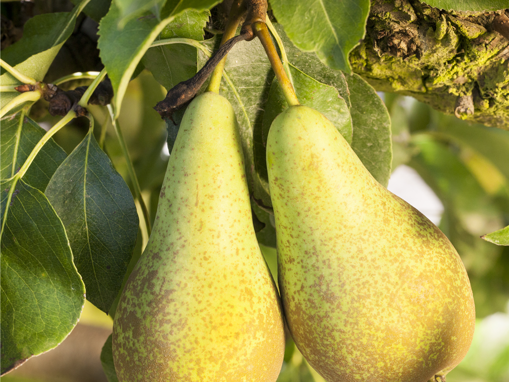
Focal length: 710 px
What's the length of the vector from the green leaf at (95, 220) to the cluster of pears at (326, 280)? 10.8 centimetres
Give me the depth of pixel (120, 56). 22.2 centimetres
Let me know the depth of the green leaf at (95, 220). 29.0 centimetres
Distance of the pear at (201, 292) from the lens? 23.9 centimetres
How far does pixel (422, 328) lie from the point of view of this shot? 24.5 centimetres
